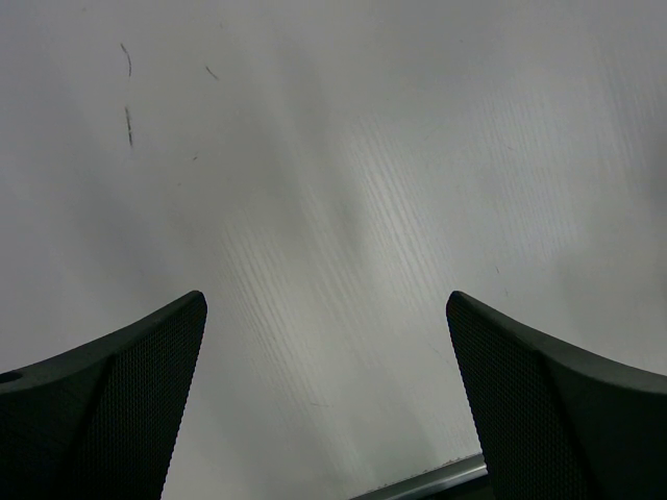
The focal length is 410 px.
Q1. Tell me the distance between pixel [570, 52] and pixel [87, 88].
A: 0.54 m
B: 0.32 m
A1. B

Q2. Tell me the distance between pixel [134, 136] and pixel [201, 21].
A: 0.15 m
B: 0.09 m
A2. B

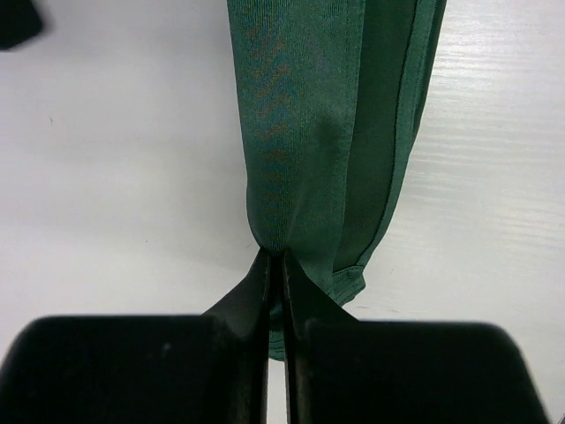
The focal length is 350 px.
Q3. Tell me the distance between pixel [54, 49] and pixel [260, 69].
A: 0.16 m
B: 0.30 m
A3. A

Q4. Tell me the distance between pixel [351, 230] and pixel [401, 306].
A: 0.04 m
B: 0.02 m
C: 0.08 m
D: 0.16 m
A4. C

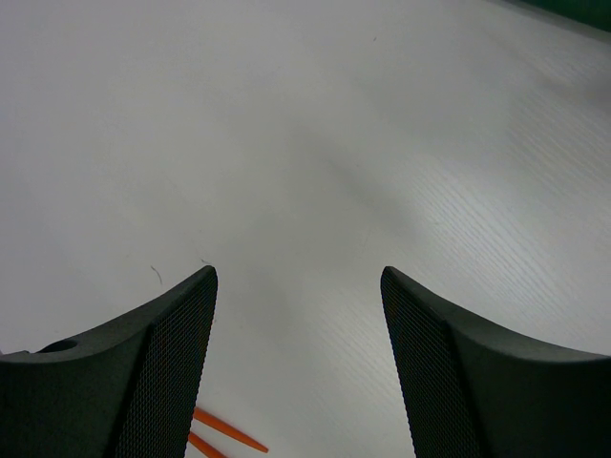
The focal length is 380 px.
Q5. Tell me the distance between pixel [506, 414] and pixel [155, 27].
A: 0.59 m
B: 0.40 m
A5. B

Q6. Tell me the distance between pixel [402, 126] and pixel [31, 187].
A: 1.46 m
B: 2.86 m
C: 0.74 m
D: 0.38 m
A6. D

